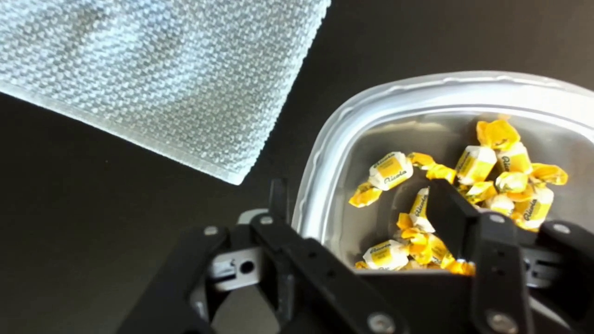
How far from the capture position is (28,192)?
20.0 cm

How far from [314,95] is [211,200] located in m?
0.088

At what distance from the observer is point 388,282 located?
0.092 m

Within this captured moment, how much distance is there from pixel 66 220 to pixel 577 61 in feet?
1.035

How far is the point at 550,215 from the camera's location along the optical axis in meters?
0.211

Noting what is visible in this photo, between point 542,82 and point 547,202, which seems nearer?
point 542,82

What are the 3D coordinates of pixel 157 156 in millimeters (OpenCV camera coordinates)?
(-83, -7, 198)

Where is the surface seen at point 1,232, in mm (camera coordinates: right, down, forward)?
(-180, 39, 206)

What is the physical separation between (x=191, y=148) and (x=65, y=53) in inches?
3.17

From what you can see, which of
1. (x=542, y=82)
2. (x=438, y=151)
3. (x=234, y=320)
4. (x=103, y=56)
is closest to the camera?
(x=542, y=82)

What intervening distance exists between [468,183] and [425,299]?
0.437 feet

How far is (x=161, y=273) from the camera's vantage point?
0.094 metres

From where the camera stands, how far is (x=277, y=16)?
0.587ft

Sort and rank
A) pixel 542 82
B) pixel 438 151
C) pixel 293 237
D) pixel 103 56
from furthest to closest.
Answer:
pixel 438 151, pixel 103 56, pixel 542 82, pixel 293 237

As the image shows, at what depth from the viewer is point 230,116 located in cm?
18.8

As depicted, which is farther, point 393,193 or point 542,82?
point 393,193

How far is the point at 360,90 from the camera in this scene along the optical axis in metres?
0.195

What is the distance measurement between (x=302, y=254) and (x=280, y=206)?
0.042 meters

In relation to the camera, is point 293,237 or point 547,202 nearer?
point 293,237

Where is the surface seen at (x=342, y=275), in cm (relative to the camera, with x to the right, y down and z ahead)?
(1.1, 2.7, 8.6)

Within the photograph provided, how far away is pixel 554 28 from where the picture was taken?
19.2 centimetres

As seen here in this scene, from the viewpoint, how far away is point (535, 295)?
115 mm

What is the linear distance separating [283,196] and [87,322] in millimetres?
180
